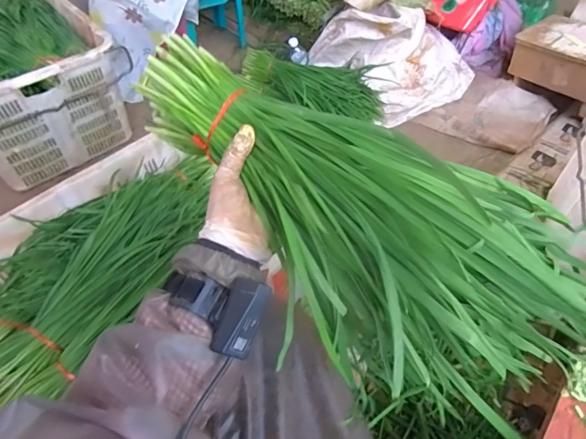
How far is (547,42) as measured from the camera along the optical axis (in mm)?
1457

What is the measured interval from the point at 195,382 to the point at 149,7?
1429 millimetres

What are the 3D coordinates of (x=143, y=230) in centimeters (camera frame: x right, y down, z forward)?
(-28.5, 2.1, 84.1)

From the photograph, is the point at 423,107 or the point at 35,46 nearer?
the point at 35,46

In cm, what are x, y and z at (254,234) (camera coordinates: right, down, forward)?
(-3.7, 1.6, 42.5)

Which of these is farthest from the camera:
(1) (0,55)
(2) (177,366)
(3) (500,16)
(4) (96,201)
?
(3) (500,16)

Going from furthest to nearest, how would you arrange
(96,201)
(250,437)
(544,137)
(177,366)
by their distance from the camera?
(544,137)
(96,201)
(250,437)
(177,366)

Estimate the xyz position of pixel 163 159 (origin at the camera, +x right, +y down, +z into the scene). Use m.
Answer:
(-0.307, -0.143, 1.042)

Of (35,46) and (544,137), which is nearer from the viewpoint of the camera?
(35,46)

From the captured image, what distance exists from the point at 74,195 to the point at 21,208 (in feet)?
0.30

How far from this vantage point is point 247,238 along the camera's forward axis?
42.3 centimetres

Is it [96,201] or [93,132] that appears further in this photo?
[93,132]

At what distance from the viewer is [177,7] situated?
1.49 meters

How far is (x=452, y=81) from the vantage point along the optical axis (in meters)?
1.58

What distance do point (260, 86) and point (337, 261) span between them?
1316 mm

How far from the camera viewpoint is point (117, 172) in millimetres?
969

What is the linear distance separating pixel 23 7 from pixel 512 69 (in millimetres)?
1722

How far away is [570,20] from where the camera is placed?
1.53 metres

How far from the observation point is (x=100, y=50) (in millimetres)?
1230

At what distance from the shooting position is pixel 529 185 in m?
1.34

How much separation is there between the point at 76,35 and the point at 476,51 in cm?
153.2

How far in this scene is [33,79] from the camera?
1161 mm

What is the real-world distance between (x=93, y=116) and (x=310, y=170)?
115.5cm
